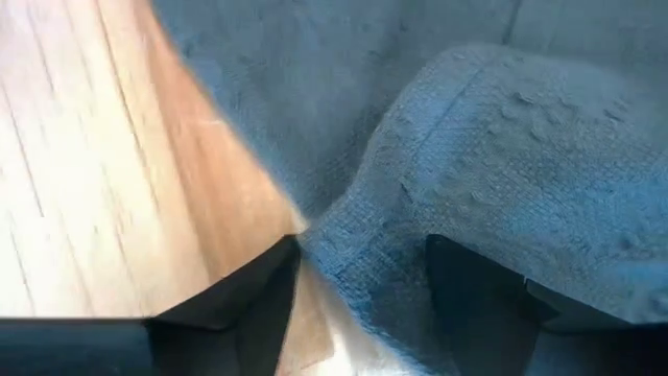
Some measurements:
The depth at the spot at pixel <306, 212> is 10 cm.
The z-distance from the camera to the spot at pixel <156, 90> is 10 cm.
Relative to the camera, the spot at pixel <153, 38> sits at a depth of 11 cm.
From where the picture was taken, the spot at pixel <450, 267> is about 9 cm away.
Going straight from the spot at pixel <306, 212> to the spot at pixel <207, 103> covers 4 cm.
